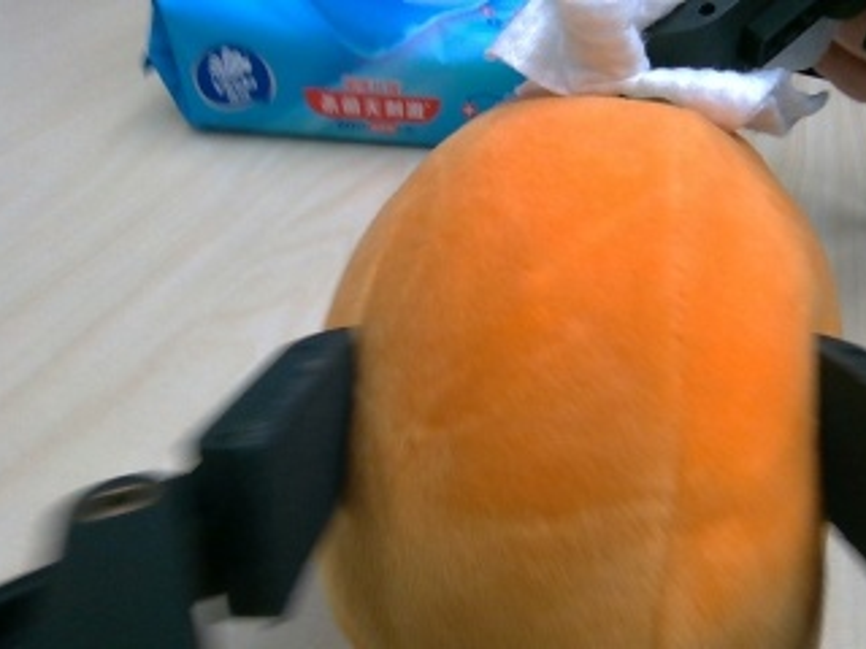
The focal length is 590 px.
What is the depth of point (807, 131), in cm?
34.0
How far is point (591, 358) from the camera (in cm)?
7.2
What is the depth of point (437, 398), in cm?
7.6
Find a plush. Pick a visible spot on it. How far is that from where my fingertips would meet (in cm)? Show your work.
Where the fingertips would meet: at (567, 363), depth ≈ 11.4 cm
Plush: at (585, 293), depth ≈ 7.4 cm
Forward = object depth − fingertip depth = 7.4 − 11.4 = -4.0 cm
Right of the fingertips ≈ -0.1 cm
Down from the fingertips ≈ -1.1 cm
Straight-line distance = √(forward² + right² + down²) = √((-4.0)² + (-0.1)² + (-1.1)²) = 4.1 cm
